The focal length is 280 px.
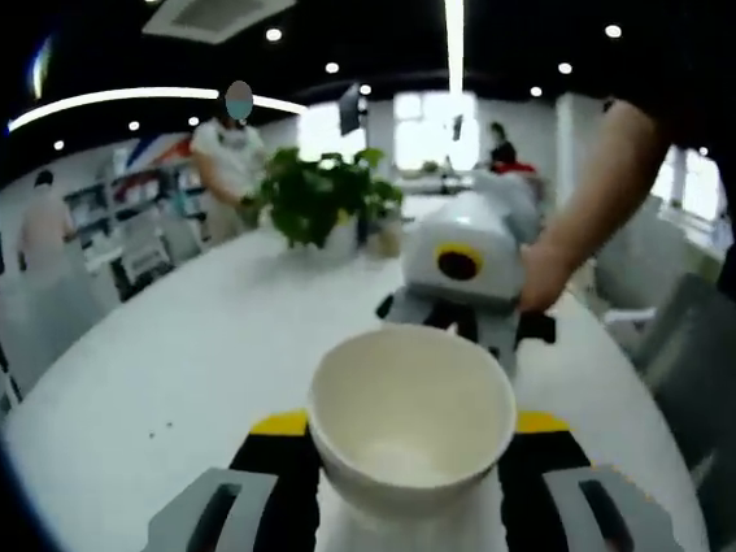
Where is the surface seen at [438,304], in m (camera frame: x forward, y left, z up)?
(0.186, -0.048, -0.020)

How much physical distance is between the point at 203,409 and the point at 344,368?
11.31 inches

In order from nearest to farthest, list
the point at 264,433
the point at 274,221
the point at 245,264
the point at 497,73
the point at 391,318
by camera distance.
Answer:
1. the point at 264,433
2. the point at 391,318
3. the point at 274,221
4. the point at 245,264
5. the point at 497,73

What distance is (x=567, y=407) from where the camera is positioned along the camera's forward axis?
216 millimetres

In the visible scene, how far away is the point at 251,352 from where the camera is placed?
37.5 cm

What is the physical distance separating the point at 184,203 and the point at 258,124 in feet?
8.64

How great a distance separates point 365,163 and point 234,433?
0.62 metres

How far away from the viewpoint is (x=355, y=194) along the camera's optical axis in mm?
636

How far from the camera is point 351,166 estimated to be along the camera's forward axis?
605 mm

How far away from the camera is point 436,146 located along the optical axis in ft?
14.95

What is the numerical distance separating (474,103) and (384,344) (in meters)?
5.43

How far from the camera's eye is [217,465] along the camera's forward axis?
0.20 m

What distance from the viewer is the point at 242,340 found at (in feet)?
1.33

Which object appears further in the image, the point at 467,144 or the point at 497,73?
the point at 467,144

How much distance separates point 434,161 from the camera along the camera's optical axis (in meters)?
3.99

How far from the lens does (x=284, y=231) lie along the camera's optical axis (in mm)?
669

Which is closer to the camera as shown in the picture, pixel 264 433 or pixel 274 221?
pixel 264 433

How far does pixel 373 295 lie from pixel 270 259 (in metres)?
0.42

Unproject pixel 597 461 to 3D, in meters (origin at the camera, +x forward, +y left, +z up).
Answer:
(0.144, -0.209, -0.172)

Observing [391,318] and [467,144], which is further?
[467,144]

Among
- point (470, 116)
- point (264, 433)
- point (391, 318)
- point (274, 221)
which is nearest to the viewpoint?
point (264, 433)

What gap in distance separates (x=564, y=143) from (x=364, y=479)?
5.39 metres

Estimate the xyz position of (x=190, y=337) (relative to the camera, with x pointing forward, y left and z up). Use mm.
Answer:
(424, 332, -104)
